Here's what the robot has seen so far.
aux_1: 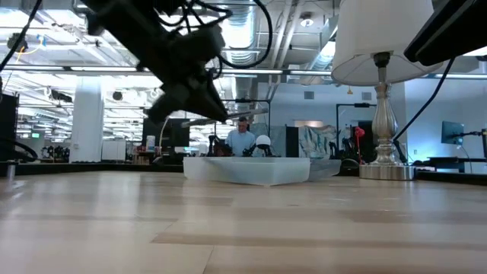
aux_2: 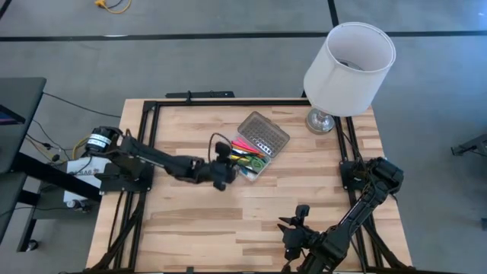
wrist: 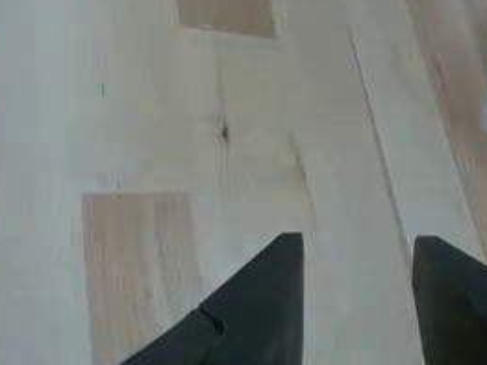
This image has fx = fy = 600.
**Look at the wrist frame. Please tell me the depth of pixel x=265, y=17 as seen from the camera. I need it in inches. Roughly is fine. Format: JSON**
{"result_in": 11}

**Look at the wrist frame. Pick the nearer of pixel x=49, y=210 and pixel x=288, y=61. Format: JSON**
{"result": "pixel x=49, y=210"}

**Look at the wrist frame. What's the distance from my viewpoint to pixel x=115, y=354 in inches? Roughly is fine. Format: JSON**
{"result_in": 8}

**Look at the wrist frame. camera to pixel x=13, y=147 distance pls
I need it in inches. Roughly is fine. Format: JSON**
{"result_in": 8}

